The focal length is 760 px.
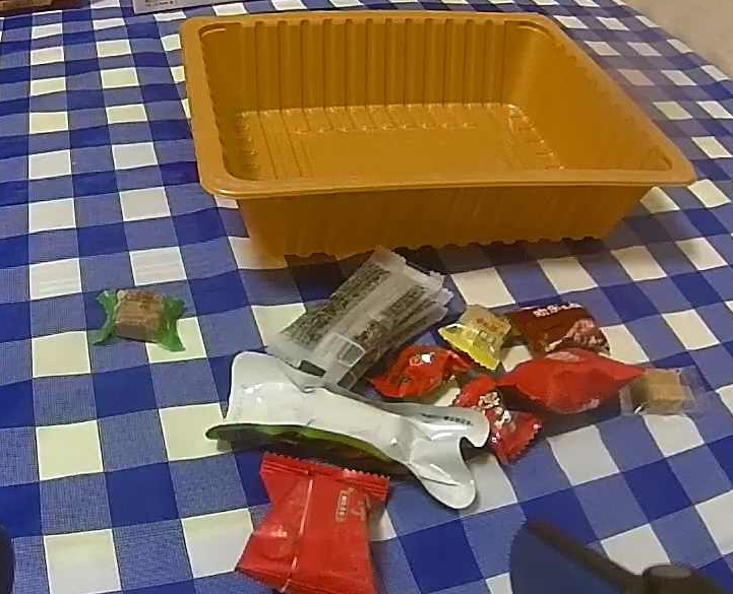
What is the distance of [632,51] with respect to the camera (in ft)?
2.238

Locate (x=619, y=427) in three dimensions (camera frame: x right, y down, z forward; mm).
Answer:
(122, 60, 345)

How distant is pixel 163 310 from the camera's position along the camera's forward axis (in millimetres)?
354

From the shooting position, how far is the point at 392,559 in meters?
0.283

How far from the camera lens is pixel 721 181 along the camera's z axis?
528mm

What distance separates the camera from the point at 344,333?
1.129 feet

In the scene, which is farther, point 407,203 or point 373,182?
point 407,203

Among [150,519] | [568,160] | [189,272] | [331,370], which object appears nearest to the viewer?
[150,519]

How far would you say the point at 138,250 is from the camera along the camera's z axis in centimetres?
39.9

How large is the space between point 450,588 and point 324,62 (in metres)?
0.365

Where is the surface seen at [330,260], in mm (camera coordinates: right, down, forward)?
(-19, -20, 412)

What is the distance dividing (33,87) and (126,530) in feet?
1.252

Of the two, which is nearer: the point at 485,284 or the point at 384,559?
the point at 384,559

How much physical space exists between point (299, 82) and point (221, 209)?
0.133 metres

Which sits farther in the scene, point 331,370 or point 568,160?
point 568,160

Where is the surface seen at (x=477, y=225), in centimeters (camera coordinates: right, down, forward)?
(6.1, -3.9, 41.3)

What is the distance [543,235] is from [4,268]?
30.3 cm

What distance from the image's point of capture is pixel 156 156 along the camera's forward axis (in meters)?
0.465

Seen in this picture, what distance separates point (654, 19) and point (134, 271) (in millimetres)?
646

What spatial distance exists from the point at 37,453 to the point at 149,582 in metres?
0.079

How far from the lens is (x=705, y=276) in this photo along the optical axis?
0.441 m

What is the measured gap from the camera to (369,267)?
38.6 cm

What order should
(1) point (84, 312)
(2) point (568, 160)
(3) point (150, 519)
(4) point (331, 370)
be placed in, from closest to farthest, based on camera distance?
(3) point (150, 519) → (4) point (331, 370) → (1) point (84, 312) → (2) point (568, 160)
